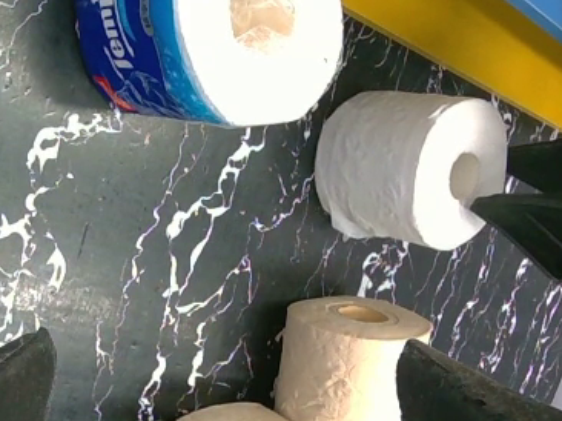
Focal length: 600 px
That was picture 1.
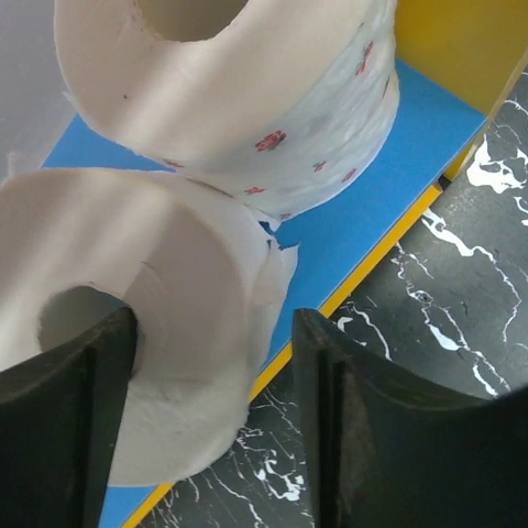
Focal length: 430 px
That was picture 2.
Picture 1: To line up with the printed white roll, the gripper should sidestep right.
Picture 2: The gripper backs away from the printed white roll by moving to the right.
